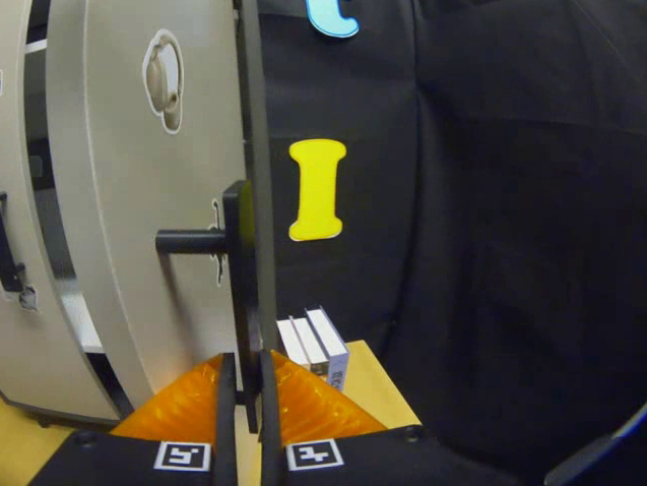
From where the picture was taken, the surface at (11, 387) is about 13 cm away.
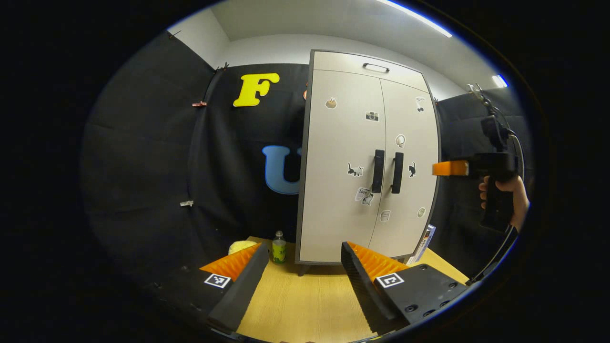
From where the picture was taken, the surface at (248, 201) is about 90 cm away.
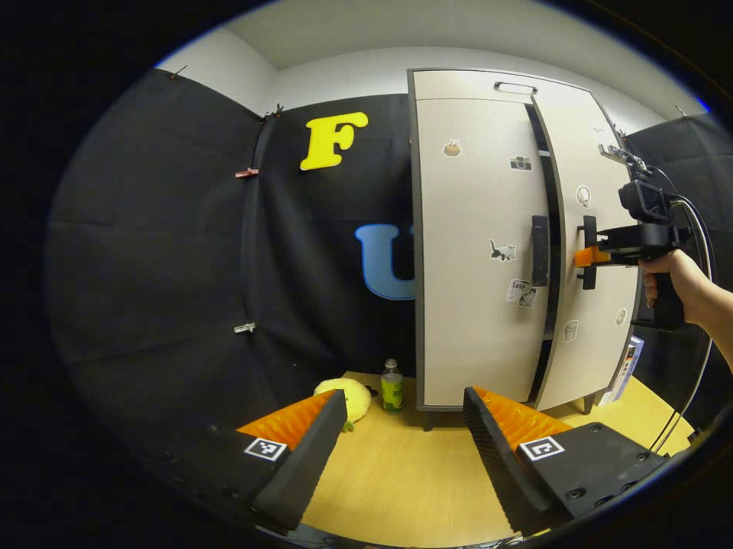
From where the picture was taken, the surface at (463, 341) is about 45 cm away.
